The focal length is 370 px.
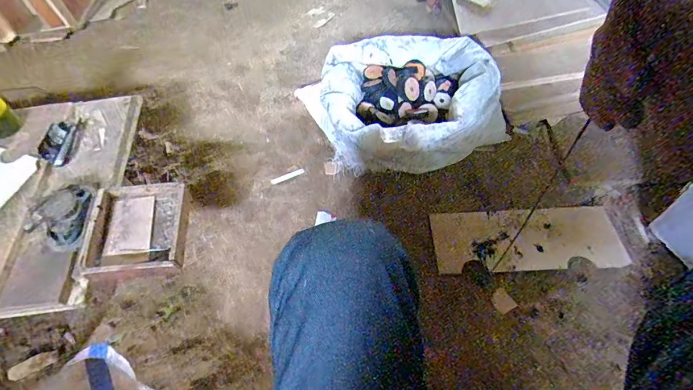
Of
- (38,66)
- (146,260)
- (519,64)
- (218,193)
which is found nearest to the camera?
(146,260)

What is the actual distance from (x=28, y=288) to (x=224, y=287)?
0.288 m

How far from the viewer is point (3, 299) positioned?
538 millimetres

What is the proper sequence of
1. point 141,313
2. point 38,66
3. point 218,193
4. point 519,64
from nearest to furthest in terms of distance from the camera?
1. point 141,313
2. point 218,193
3. point 519,64
4. point 38,66

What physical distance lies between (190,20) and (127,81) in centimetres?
28.6

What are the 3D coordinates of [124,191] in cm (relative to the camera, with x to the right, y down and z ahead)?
(-37.1, -0.6, 61.6)

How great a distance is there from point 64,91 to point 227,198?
2.265 ft

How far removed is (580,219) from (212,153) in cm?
80.8

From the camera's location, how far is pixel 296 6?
4.120ft

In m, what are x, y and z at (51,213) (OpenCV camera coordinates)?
(-0.457, 0.029, 0.570)

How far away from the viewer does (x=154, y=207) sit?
24.25 inches

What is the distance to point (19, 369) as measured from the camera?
0.640 m

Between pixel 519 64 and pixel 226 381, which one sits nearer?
pixel 226 381

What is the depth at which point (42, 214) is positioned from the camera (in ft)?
1.863

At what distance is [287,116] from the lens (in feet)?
3.051

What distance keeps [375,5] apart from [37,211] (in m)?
1.156

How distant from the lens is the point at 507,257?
70.9 cm

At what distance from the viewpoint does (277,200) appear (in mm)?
814

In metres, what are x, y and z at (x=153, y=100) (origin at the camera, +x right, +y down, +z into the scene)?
(-0.510, -0.249, 0.973)

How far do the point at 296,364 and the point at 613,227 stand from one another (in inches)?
25.91

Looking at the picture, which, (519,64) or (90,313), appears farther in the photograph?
(519,64)

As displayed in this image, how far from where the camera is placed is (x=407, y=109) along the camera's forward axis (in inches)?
32.21
